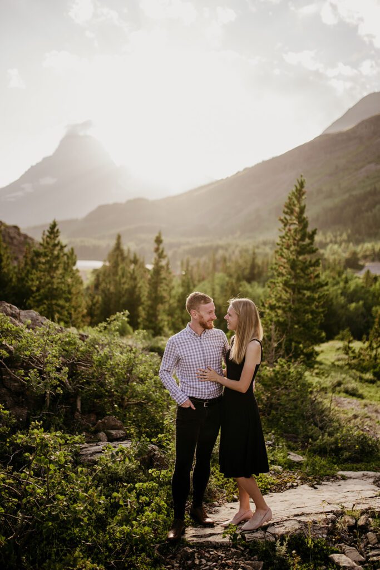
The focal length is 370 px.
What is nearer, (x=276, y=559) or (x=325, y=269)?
(x=276, y=559)

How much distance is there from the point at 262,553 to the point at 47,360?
493 cm

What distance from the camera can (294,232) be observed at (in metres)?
24.5

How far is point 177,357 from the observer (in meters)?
4.82

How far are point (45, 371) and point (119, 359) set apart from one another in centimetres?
172

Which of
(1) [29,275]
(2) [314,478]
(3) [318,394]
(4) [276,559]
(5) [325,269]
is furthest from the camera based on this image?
(5) [325,269]

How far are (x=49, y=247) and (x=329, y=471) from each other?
27.9 metres

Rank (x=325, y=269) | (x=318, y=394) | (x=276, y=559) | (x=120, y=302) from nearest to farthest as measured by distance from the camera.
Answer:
(x=276, y=559)
(x=318, y=394)
(x=120, y=302)
(x=325, y=269)

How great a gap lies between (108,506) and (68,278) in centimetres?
3080

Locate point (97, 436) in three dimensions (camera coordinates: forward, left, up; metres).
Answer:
(7.02, 1.77, -2.89)

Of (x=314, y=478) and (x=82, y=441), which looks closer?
(x=82, y=441)

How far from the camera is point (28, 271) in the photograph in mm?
30250

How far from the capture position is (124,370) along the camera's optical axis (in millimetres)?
8141

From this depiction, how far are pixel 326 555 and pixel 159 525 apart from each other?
219 cm

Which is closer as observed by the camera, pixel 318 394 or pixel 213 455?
pixel 213 455

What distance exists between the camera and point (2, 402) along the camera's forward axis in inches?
264

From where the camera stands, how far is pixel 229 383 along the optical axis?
4621 mm

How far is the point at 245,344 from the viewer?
4.65m

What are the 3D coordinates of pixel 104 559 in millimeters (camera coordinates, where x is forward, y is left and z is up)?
(4367, 1020, -3270)

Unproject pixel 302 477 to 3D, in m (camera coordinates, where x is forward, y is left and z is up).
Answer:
(7.32, -2.24, -3.84)

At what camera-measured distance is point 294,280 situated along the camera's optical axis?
79.7ft

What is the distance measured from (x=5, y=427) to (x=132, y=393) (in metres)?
2.90

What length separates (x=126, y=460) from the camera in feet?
16.3
